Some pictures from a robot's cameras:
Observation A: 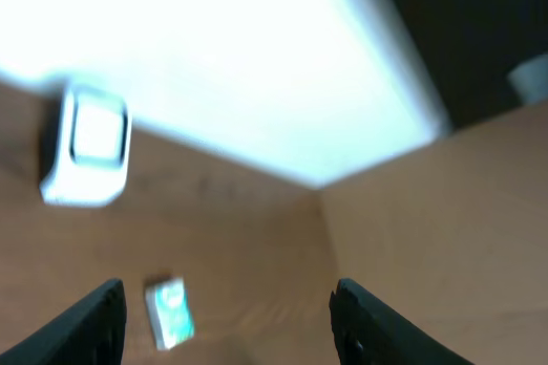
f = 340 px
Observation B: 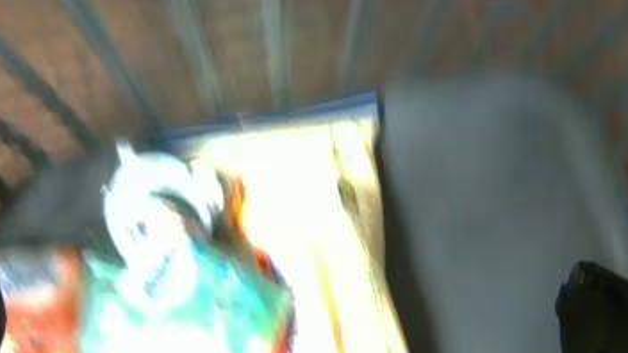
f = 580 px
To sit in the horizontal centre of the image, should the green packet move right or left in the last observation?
right
